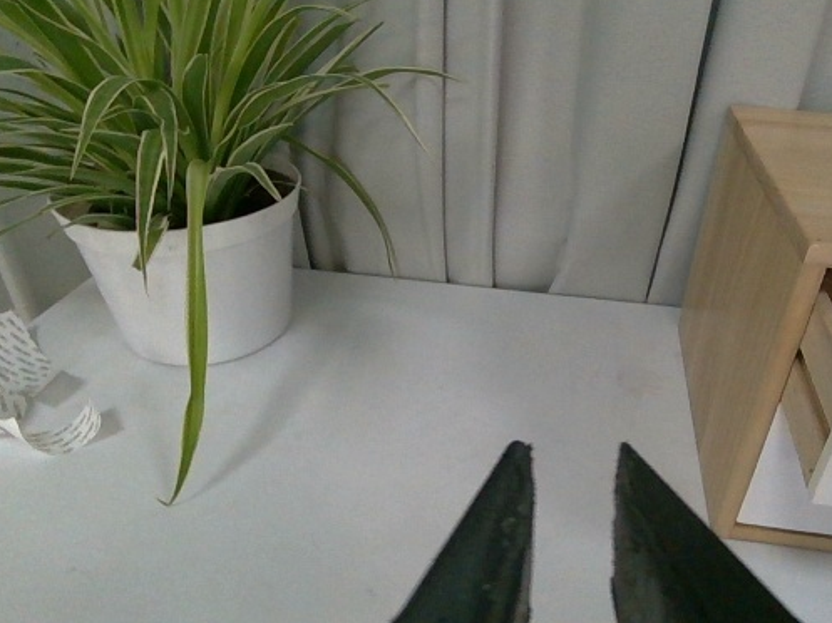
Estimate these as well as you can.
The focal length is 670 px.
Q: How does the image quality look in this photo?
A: The picture is a bit soft and grainy, with muted, even light.
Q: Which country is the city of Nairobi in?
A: Kenya
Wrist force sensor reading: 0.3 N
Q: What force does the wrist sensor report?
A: 0.3 N
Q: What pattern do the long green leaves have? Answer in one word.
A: Striped
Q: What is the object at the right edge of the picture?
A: It is a light wooden box or small cabinet with an open front.
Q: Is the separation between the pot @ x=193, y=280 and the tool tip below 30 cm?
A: No
